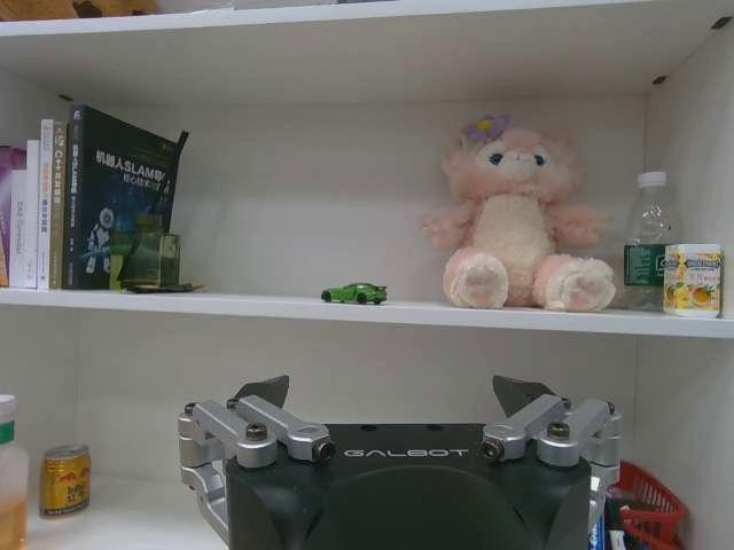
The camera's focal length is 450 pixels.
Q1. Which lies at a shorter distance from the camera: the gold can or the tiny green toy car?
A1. the tiny green toy car

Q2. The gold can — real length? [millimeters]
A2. ~96 millimeters

